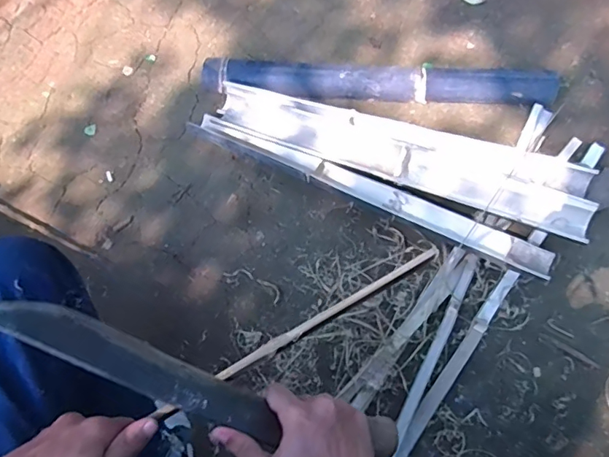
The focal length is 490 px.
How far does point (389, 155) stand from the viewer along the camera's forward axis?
1154 mm

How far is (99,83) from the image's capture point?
4.642 feet

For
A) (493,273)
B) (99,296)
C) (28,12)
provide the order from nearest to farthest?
(493,273), (99,296), (28,12)

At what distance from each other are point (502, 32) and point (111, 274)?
48.43 inches

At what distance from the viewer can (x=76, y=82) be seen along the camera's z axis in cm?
142.1

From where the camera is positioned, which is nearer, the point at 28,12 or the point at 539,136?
the point at 539,136

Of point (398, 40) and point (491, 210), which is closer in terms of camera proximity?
point (491, 210)

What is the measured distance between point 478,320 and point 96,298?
0.845 m

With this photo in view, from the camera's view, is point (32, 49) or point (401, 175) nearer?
point (401, 175)

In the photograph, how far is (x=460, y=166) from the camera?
3.691 ft

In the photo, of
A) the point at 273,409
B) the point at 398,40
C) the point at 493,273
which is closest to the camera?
the point at 273,409

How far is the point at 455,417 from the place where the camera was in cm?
93.9

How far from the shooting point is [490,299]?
1027 mm

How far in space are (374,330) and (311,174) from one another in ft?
1.279

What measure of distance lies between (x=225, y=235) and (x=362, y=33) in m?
0.724

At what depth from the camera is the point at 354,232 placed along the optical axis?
1.145 metres

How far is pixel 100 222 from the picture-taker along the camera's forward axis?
120.7 cm

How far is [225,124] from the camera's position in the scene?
1290 millimetres

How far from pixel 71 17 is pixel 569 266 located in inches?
61.28

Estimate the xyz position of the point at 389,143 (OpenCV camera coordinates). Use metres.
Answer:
(0.202, -0.198, 1.161)

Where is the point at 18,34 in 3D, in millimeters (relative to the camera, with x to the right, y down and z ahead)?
(-835, -563, 1512)

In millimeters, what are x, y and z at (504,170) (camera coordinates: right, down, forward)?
(460, -131, 1113)

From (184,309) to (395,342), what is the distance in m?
0.474
